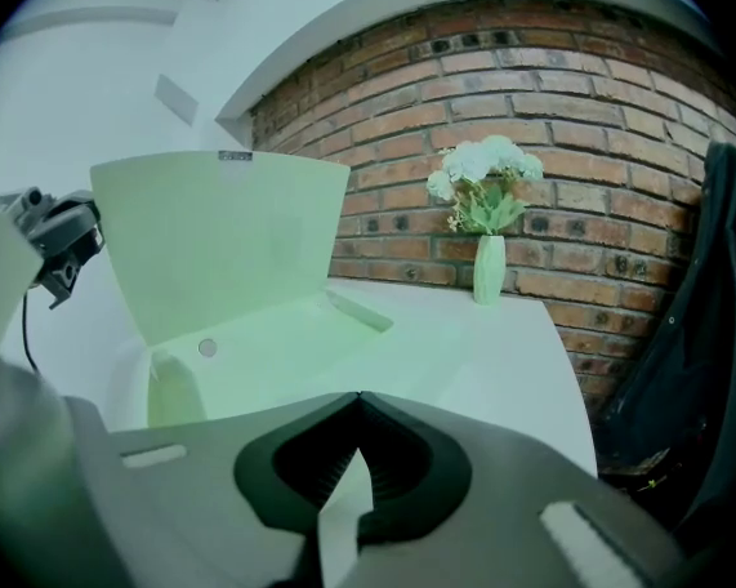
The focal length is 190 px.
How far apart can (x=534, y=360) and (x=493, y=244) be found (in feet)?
0.631

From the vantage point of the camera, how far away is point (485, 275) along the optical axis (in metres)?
0.315

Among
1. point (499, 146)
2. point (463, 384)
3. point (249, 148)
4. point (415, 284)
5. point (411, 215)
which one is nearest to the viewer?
point (463, 384)

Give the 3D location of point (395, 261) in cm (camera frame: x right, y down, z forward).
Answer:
(6.8, -8.3, 48.5)

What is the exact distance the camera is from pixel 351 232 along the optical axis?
0.523m

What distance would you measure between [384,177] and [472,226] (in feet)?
0.822

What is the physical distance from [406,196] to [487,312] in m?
0.297

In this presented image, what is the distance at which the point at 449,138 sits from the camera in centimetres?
32.2

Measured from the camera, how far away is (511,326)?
26.3 cm

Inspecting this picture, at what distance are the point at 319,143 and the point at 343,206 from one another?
8.23 inches

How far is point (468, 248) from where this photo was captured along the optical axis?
1.259 ft

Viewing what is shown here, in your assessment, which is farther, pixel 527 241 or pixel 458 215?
pixel 527 241

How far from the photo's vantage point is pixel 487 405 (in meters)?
0.154

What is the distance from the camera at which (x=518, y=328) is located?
25.6cm

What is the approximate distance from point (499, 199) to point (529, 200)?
10.5cm

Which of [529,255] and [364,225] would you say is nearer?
[529,255]

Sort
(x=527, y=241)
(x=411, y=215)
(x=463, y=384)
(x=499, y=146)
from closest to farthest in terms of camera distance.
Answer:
(x=463, y=384) → (x=499, y=146) → (x=527, y=241) → (x=411, y=215)

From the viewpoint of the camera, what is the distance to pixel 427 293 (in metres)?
0.421

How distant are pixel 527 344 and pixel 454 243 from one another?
0.828 ft

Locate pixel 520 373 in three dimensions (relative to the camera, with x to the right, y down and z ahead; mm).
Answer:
(172, 88, 179)

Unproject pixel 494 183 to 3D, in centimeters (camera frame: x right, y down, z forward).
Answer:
(22.0, -19.1, 28.2)

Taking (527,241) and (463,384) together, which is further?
(527,241)

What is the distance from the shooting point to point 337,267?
1.944 feet
